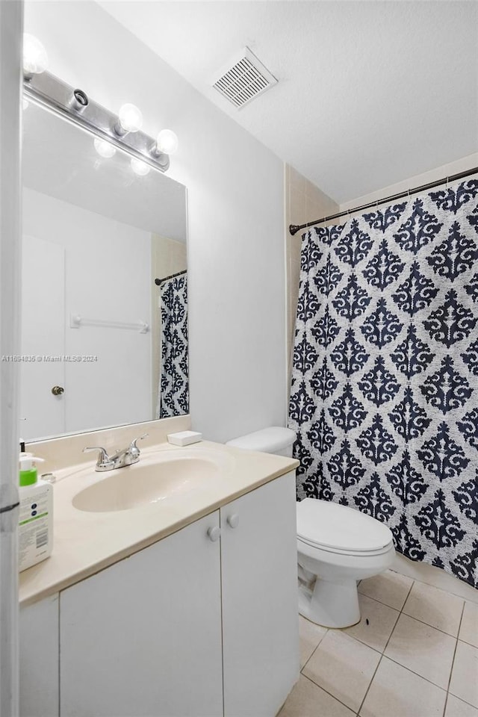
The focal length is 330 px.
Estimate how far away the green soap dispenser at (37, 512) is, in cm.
55.8
